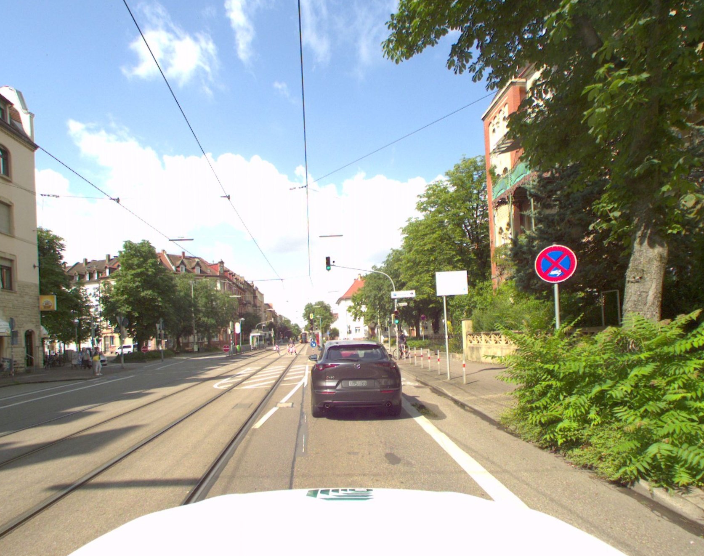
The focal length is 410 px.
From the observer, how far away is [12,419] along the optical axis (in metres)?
8.89

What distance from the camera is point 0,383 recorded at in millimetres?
18806

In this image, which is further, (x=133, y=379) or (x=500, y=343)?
(x=133, y=379)

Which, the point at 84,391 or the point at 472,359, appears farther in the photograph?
the point at 472,359

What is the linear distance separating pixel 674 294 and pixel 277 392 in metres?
11.8

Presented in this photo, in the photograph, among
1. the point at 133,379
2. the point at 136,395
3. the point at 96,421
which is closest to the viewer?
the point at 96,421

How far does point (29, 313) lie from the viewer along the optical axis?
2585 centimetres

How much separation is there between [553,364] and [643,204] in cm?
232

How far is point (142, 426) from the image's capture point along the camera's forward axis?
7126mm

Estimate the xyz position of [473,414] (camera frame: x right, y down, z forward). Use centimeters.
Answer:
(241, 270, 797)

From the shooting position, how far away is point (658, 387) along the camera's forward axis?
4.42 meters

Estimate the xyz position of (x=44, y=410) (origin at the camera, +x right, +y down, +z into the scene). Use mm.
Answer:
(-8173, 3478, 10135)

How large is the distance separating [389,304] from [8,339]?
33310 mm

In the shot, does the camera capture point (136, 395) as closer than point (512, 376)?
No

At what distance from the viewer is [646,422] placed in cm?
442

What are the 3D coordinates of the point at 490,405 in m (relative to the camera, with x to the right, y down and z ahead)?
(3.03, 2.76, 8.76)

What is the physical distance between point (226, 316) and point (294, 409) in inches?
2610

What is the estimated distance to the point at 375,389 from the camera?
293 inches

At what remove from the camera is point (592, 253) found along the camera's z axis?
983 centimetres

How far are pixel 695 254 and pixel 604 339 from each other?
434 centimetres

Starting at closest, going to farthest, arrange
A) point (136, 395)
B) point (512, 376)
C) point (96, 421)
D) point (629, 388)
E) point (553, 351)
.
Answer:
point (629, 388), point (553, 351), point (512, 376), point (96, 421), point (136, 395)

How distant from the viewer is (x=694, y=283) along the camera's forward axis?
7.93 metres

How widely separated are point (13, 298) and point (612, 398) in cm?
3117
